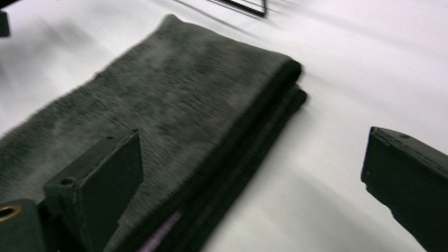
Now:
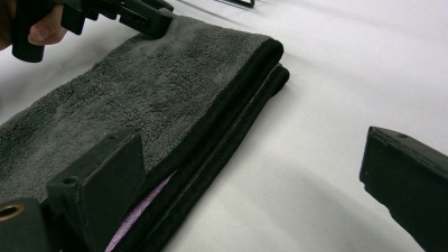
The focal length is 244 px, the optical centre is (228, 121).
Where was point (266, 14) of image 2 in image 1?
[280, 25]
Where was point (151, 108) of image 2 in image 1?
[159, 129]
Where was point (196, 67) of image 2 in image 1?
[208, 86]
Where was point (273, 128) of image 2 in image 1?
[290, 156]
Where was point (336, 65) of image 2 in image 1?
[356, 88]
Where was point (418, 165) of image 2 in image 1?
on the gripper
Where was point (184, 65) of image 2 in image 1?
[194, 82]
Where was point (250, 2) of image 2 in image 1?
[262, 11]
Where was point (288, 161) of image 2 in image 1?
[307, 196]
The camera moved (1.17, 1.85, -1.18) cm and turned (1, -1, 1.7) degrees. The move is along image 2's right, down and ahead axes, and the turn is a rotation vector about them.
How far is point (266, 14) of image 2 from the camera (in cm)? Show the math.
Same point in image 1: (280, 25)
Lens distortion: small
Corrected for the turn = (280, 25) rotated by (-1, 1, -1.7) degrees = (281, 28)
Shift in x = 281 − 266 = 15 px
Pixels from centre = 281 − 228 = 53 px
Depth = (focal length × move right − pixels from centre × move ahead) ÷ shift = (244 × 1.17 − 53 × (-1.18)) ÷ 15 = (285.48 − (-62.54)) ÷ 15 = 348.02 ÷ 15 = 23.2 cm
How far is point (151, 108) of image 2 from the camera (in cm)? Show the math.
Same point in image 1: (159, 129)
Lens distortion: small
Corrected for the turn = (159, 129) rotated by (-1, 1, -1.7) degrees = (164, 135)
Shift in y = 135 − 108 = 27 px
Pixels from centre = 135 − 121 = 14 px
Depth = (focal length × move down − pixels from centre × move ahead) ÷ shift = (244 × 1.85 − 14 × (-1.18)) ÷ 27 = (451.4 − (-16.52)) ÷ 27 = 467.92 ÷ 27 = 17.3 cm
